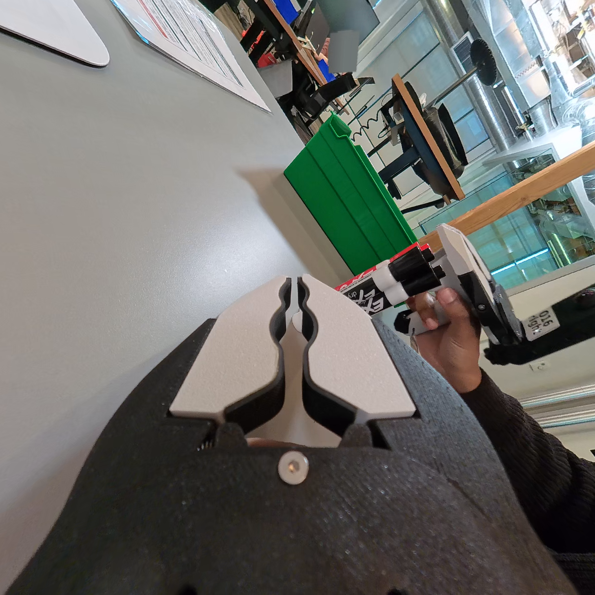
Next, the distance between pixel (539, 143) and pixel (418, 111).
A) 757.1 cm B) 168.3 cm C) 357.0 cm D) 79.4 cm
C
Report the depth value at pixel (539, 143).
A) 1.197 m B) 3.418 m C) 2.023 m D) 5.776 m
B
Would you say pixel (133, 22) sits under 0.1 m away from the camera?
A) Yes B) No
B
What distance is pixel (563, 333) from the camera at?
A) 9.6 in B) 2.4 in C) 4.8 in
A
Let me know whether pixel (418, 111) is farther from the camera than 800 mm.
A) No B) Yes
B
